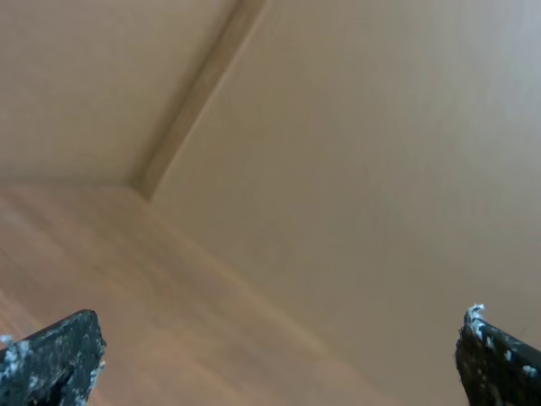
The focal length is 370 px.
(1) Camera-to-point [254, 149] range? Give it in inches.
Solution: 27.3
(2) please estimate depth for point [345, 363]
Give it in inches.
Solution: 24.2
(3) Checking: how far is point [106, 175] from my camera right now? Give it in inches.
Solution: 28.5
(4) Point [276, 90] is how far from the camera? Give it in inches.
Solution: 26.7
